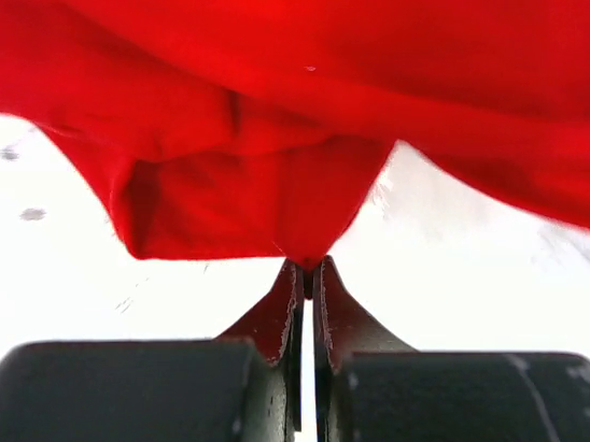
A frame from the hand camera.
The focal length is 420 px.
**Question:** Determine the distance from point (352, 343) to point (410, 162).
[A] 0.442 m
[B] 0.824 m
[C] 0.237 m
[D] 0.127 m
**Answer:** D

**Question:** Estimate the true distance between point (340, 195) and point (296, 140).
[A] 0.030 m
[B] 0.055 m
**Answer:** A

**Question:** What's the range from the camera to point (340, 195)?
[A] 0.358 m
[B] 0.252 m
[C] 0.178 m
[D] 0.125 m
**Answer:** C

